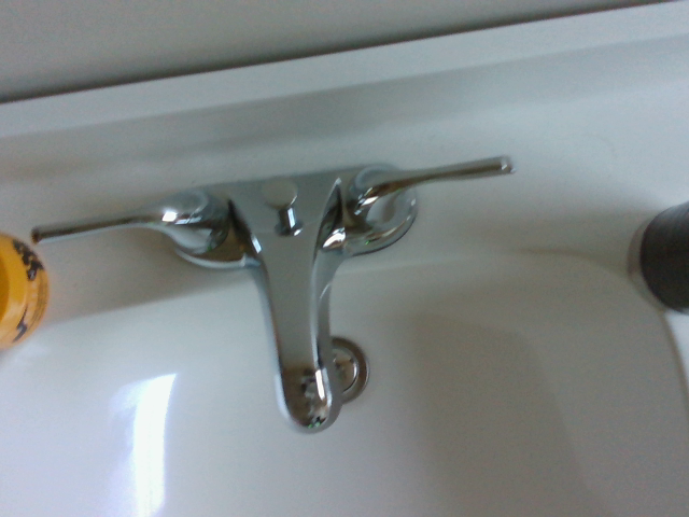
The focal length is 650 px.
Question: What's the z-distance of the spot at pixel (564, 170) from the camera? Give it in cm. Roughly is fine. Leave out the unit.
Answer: 40

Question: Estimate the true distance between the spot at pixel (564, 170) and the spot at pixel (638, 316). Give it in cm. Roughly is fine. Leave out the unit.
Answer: 10

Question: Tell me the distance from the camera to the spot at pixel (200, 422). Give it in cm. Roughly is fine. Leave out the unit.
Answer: 39

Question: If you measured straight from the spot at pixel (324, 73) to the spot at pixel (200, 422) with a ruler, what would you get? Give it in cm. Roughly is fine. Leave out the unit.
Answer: 21

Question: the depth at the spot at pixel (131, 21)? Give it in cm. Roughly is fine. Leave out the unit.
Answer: 33

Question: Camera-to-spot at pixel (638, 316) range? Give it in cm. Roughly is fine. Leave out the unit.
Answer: 39

